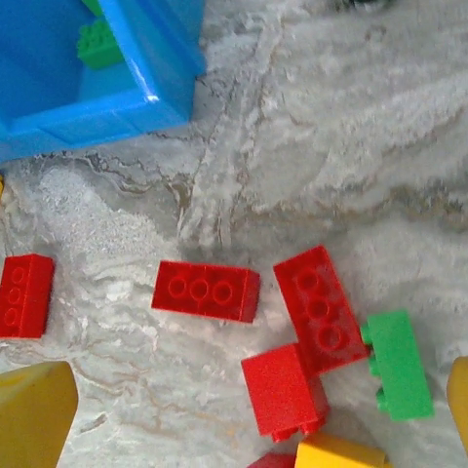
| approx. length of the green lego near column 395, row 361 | 0.046m. |
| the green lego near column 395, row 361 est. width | 0.024m. |
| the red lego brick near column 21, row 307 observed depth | 0.288m. |
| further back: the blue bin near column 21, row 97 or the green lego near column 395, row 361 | The blue bin. |
